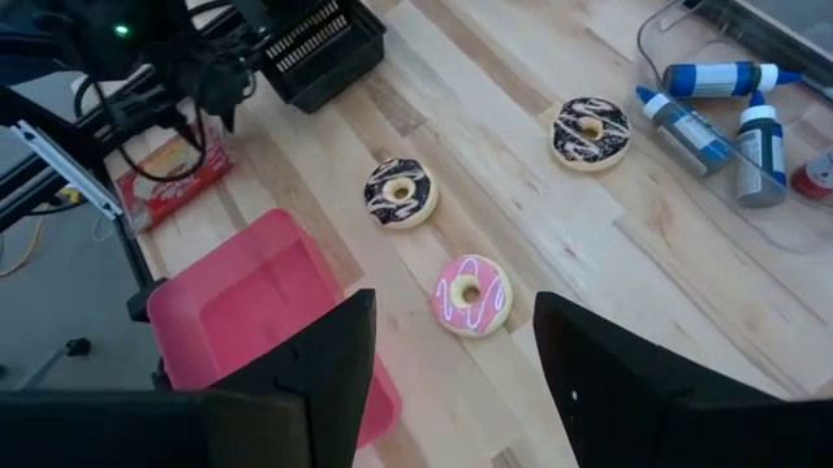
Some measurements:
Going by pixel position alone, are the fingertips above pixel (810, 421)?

Yes.

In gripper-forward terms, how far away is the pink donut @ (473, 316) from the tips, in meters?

~0.26 m.

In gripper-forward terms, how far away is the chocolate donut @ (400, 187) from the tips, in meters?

~0.37 m.

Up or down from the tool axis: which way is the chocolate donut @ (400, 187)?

Down.

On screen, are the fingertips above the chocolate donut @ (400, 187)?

No.

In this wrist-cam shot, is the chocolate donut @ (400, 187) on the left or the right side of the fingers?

Left.

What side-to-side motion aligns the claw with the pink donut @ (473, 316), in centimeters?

4 cm right.

